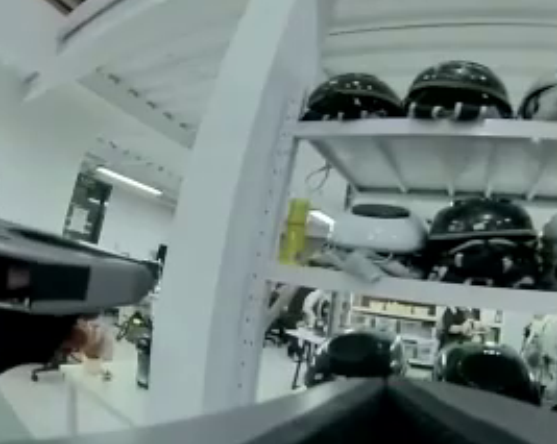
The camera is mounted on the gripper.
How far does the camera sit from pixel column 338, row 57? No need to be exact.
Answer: 2.0 m
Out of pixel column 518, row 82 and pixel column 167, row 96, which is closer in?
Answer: pixel column 518, row 82
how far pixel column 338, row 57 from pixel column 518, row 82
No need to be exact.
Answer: 1.2 m
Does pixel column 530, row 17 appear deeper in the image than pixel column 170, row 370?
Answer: yes
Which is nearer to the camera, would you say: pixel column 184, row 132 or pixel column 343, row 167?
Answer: pixel column 343, row 167
